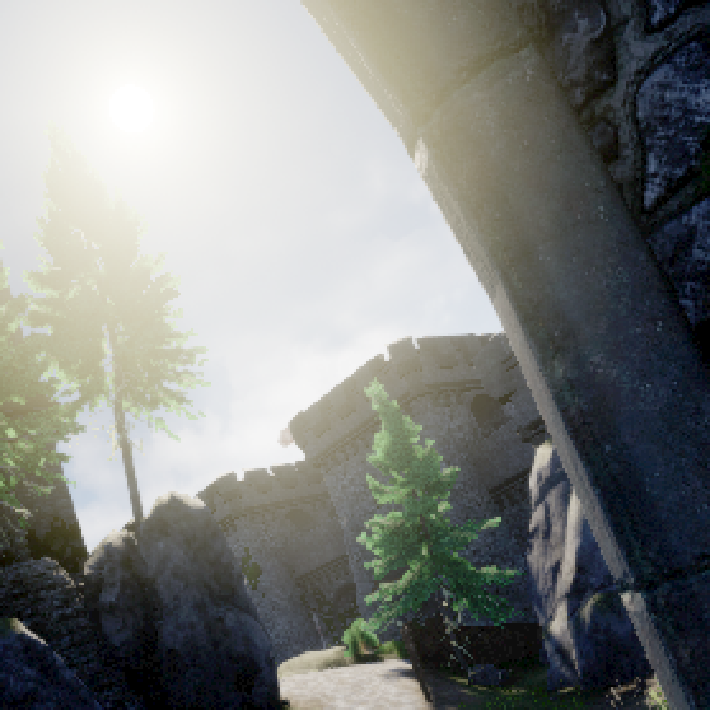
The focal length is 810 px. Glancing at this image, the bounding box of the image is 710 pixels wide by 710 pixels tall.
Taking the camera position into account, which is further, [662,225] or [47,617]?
[47,617]

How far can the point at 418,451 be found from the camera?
1206 inches

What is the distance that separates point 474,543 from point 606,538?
41168 millimetres

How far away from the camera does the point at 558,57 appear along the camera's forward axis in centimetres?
246

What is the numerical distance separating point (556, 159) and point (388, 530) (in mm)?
27380

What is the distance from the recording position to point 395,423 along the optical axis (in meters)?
29.7

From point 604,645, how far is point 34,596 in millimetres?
15052

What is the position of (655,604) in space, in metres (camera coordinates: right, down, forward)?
(0.76, 0.65, 2.08)

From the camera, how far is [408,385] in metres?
45.0

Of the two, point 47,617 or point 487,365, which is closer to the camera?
point 47,617

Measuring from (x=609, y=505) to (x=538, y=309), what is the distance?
564 millimetres

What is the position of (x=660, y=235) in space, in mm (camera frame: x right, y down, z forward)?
(803, -293, 2331)

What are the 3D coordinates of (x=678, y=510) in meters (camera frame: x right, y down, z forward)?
(0.79, 0.40, 2.06)

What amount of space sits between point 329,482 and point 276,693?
2794 centimetres

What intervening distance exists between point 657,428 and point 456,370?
1800 inches

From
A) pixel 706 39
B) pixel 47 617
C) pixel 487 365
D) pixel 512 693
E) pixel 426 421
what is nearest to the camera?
pixel 706 39

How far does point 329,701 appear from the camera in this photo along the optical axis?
2334 cm

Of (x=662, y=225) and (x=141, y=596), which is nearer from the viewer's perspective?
(x=662, y=225)

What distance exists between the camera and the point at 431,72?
246 cm

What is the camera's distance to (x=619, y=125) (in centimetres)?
237

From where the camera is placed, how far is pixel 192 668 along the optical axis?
2054 centimetres

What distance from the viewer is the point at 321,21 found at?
272 centimetres

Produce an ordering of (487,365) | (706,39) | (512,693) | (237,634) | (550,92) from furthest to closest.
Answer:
(487,365) > (512,693) > (237,634) > (550,92) > (706,39)
